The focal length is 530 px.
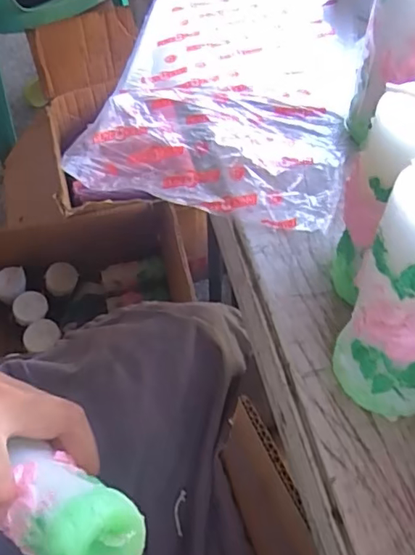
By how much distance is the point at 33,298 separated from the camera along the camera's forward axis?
838mm

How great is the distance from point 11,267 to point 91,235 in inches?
5.68

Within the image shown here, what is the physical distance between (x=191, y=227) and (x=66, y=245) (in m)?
0.21

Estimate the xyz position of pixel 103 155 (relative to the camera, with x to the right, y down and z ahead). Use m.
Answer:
(-0.064, -0.076, 0.315)

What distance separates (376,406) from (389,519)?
0.130 ft

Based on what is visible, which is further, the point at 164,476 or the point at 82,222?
the point at 82,222

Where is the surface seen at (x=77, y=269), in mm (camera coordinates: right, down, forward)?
(-222, -17, 897)

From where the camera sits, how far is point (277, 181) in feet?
0.96

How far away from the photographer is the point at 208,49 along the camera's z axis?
1.185 feet

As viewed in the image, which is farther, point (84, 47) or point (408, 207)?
point (84, 47)

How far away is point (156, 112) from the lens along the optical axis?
305 millimetres

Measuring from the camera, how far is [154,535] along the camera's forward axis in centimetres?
41.9

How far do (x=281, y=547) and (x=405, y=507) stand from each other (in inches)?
7.44

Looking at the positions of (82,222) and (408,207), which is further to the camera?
(82,222)

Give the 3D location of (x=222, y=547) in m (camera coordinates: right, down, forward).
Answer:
(0.009, 0.186, 0.399)

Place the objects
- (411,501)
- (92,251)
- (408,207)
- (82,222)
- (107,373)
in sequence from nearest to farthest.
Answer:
(408,207), (411,501), (107,373), (82,222), (92,251)

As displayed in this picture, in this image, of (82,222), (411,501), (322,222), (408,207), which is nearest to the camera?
(408,207)

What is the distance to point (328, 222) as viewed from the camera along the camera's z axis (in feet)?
0.92

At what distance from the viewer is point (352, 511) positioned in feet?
0.71

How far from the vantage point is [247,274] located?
0.28 m

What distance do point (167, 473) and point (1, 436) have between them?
0.589 feet

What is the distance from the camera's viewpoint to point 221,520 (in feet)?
1.31

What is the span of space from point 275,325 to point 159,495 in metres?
0.22
